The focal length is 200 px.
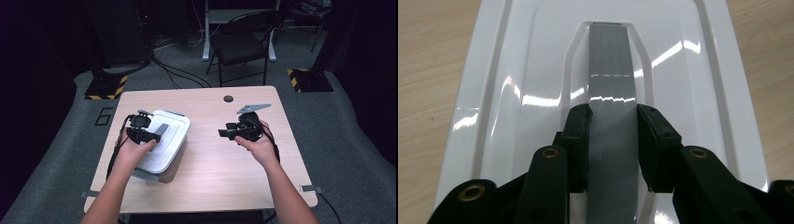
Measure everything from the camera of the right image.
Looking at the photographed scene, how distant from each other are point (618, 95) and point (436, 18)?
31.3 centimetres

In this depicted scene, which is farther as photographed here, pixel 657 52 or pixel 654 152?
pixel 657 52

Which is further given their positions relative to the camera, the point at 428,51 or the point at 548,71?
the point at 428,51

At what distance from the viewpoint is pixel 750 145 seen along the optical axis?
0.332 feet

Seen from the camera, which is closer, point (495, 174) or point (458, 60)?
point (495, 174)

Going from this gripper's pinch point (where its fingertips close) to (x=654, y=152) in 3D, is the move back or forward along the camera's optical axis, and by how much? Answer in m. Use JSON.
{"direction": "back", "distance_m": 0.041}

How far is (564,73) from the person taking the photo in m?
0.117

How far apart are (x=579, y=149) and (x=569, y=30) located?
0.086 m

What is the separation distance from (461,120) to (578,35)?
3.18 inches

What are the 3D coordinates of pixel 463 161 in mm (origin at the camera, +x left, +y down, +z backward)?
(62, 23, -94)

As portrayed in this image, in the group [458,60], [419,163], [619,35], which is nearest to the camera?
[619,35]

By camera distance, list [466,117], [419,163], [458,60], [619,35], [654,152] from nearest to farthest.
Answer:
[654,152], [466,117], [619,35], [419,163], [458,60]

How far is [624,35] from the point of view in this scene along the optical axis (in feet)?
0.393

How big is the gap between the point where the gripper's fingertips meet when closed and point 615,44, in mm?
46

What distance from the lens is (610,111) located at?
96mm

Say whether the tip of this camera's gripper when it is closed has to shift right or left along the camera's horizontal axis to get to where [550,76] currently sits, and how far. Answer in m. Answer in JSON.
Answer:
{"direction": "left", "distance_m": 0.036}

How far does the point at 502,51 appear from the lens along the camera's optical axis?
11.7 cm

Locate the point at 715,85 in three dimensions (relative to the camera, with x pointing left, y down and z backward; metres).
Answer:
(-0.070, -0.016, -0.118)

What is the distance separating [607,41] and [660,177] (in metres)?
0.078

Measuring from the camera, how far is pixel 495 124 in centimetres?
10.5

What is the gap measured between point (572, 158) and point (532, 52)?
0.251 ft

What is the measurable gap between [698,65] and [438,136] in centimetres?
28.2

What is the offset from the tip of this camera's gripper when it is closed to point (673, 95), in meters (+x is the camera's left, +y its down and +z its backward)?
(-0.035, -0.017, -0.002)

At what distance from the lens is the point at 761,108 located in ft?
0.900

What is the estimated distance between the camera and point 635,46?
4.94 inches

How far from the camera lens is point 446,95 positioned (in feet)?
0.824

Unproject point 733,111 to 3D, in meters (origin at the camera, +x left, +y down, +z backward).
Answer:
(-0.073, 0.000, -0.106)
